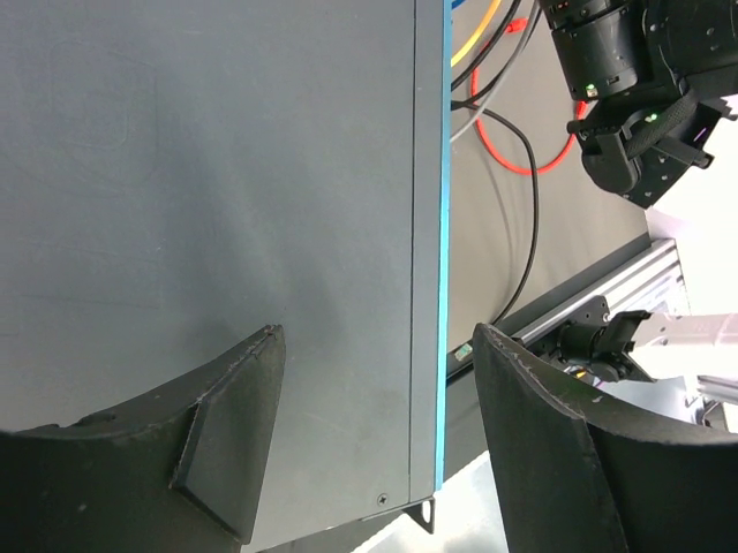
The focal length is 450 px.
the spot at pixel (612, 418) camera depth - 74mm
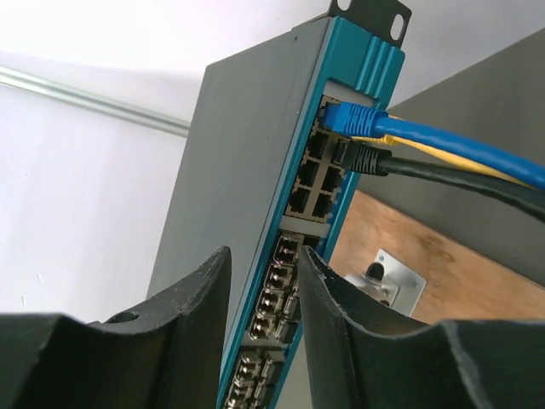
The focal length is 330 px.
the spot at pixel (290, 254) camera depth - 164mm
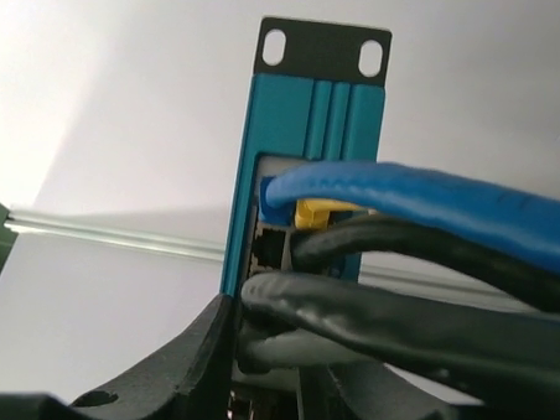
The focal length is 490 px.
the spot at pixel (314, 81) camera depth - 159mm
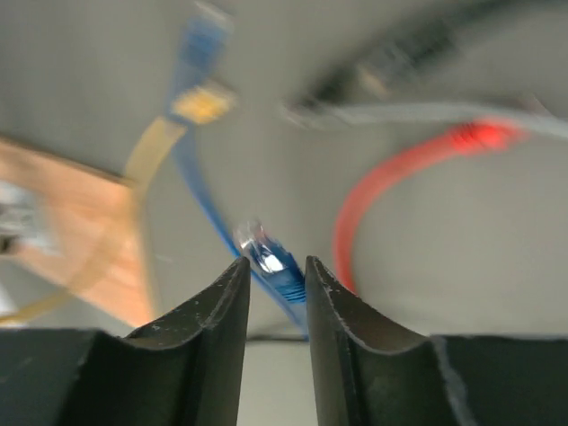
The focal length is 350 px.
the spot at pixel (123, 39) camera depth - 295mm
